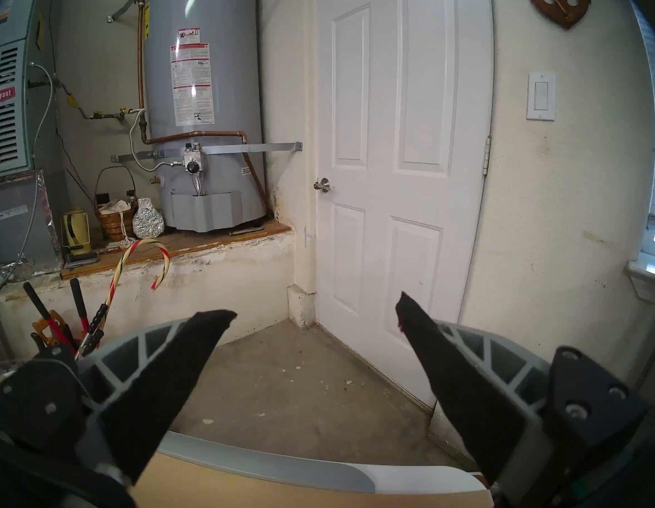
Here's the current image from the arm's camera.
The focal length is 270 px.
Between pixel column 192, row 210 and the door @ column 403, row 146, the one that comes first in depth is the door @ column 403, row 146.
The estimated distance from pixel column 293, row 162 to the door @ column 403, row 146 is 68 cm.
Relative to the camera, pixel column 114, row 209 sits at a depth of 119 cm.
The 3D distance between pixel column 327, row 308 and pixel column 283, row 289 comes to 31 cm.
